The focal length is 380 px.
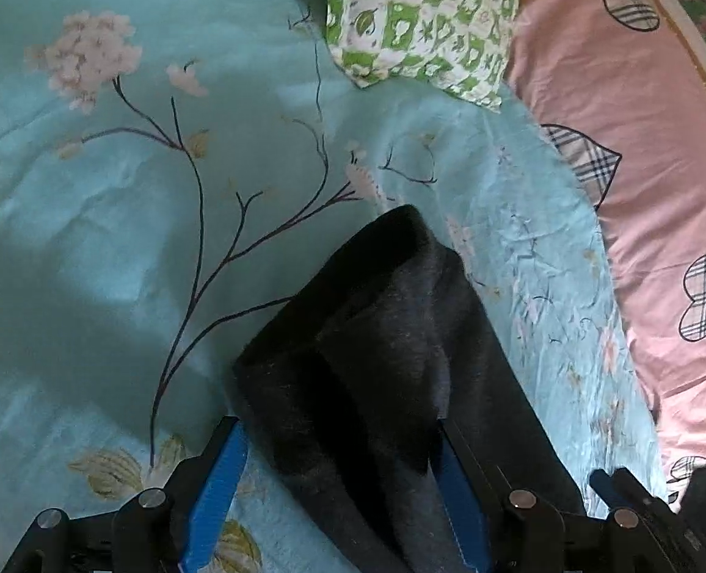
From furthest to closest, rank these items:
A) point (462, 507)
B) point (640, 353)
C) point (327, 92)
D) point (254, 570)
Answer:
point (640, 353), point (327, 92), point (254, 570), point (462, 507)

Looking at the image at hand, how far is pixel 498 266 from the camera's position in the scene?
324 millimetres

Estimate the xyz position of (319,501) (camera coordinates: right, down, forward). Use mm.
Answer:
(-11, 73, 114)

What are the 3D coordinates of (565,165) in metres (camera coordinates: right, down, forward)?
(0.356, -0.213, 0.540)

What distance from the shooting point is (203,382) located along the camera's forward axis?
0.118m

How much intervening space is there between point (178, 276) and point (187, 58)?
126mm

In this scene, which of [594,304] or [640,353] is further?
[640,353]

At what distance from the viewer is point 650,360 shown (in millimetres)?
614

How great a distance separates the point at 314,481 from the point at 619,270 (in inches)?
27.72

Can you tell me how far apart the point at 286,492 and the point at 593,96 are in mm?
665

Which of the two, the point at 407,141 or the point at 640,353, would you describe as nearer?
the point at 407,141

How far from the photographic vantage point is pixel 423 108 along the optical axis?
1.115ft

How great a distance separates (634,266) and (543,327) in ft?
1.301

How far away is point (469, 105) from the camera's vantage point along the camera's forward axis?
453 millimetres

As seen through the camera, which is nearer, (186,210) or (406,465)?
(406,465)

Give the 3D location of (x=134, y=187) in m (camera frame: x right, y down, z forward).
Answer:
(-0.081, -0.040, 0.123)

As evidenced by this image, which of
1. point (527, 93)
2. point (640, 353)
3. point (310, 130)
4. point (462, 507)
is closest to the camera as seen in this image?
point (462, 507)

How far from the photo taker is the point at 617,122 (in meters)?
0.464

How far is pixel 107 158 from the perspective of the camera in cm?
11.7

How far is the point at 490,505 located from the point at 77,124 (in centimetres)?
18.6

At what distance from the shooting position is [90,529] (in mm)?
56

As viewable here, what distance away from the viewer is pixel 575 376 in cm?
39.1

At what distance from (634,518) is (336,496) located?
95 millimetres
